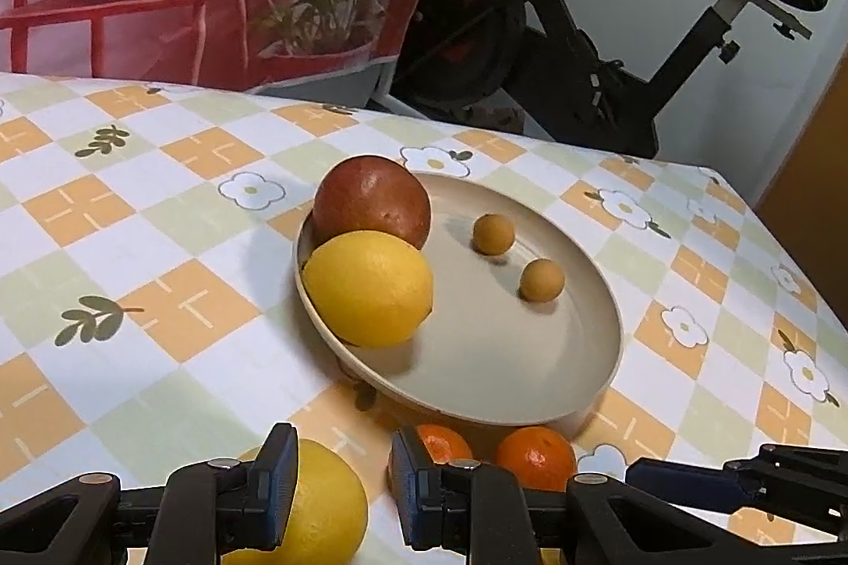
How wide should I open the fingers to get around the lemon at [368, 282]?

~5.8 cm.

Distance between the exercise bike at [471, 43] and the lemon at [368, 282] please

~122.7 cm.

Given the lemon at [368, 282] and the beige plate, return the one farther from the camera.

The beige plate.

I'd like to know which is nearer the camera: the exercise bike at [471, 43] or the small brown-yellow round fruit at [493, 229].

The small brown-yellow round fruit.

